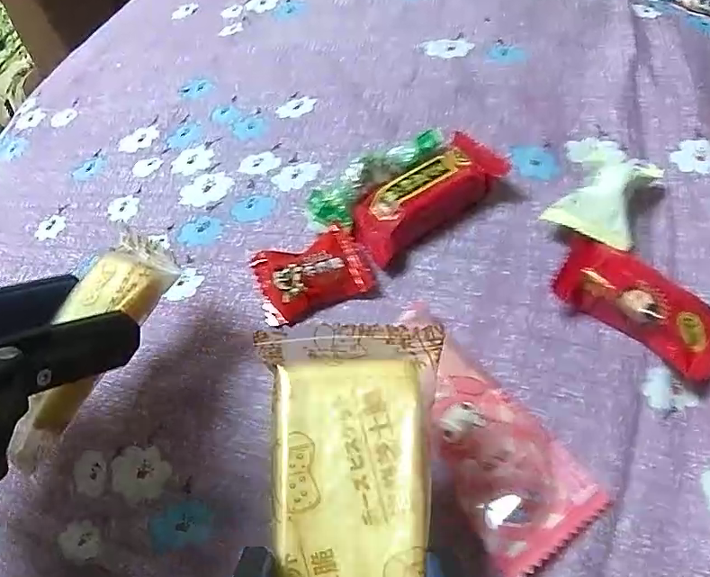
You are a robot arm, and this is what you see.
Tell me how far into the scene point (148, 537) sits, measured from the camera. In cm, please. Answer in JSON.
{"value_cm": 16.9}
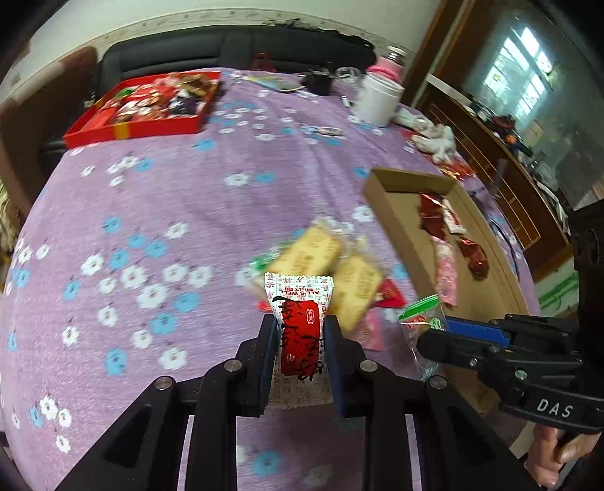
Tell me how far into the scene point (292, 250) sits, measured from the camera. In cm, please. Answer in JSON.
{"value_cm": 18.3}
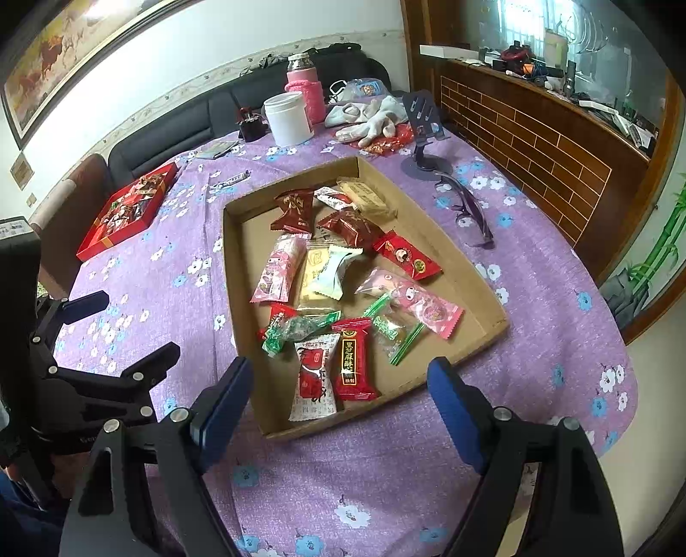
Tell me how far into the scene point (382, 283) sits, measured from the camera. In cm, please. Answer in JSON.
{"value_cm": 23.1}
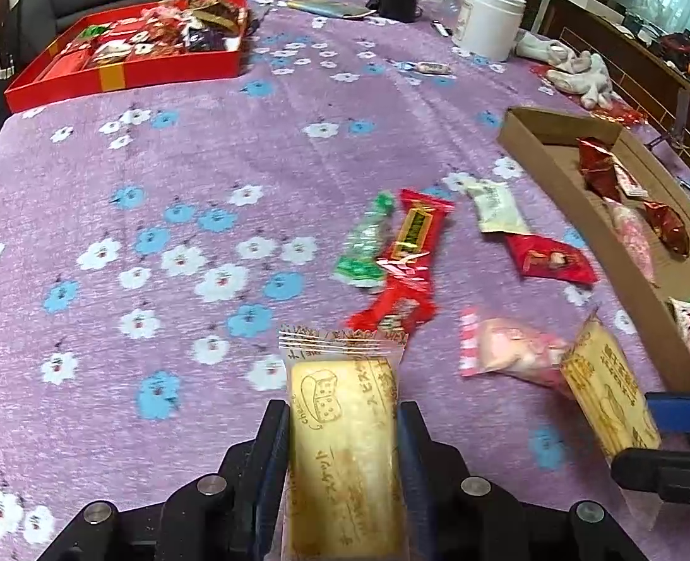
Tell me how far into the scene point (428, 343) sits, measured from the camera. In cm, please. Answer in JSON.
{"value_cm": 19.0}
